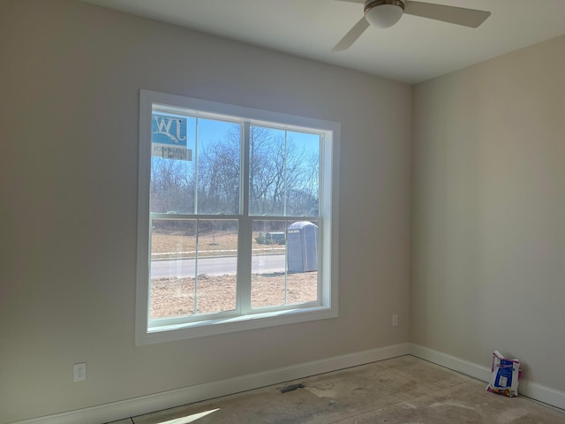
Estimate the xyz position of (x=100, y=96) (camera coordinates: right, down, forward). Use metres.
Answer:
(-1.23, -0.78, 2.62)

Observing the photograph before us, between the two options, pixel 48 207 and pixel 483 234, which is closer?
pixel 48 207

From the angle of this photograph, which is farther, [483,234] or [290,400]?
[483,234]

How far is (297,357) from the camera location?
11.1 ft

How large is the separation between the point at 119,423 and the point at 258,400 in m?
0.97

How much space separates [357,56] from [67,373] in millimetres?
3297

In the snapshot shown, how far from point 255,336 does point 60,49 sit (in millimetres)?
2499

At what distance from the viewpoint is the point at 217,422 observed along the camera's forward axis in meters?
2.60

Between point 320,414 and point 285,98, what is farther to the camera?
point 285,98

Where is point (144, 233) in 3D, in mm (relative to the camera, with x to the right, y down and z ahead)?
(-981, 154, 2744)

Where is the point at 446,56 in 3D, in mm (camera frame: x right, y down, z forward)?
(1423, -1354, 3359)

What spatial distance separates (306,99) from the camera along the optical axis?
348 cm

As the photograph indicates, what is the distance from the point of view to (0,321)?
2334 mm

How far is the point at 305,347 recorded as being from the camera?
11.3 feet

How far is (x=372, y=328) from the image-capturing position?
12.6ft

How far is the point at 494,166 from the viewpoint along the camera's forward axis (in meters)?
3.38

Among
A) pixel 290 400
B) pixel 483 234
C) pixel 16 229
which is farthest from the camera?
pixel 483 234

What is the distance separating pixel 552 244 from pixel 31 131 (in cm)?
377

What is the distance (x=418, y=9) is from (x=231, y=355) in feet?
8.80

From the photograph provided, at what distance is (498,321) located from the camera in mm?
3320

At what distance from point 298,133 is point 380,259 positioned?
1.50m

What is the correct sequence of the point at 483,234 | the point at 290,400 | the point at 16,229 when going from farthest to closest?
the point at 483,234 > the point at 290,400 > the point at 16,229

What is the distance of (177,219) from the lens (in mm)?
2957
